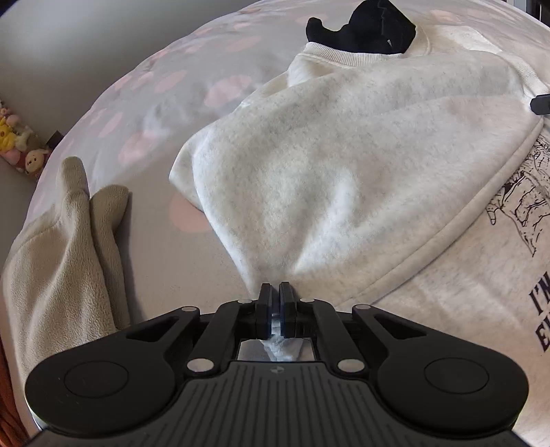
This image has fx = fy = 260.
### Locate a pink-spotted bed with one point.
(165, 113)

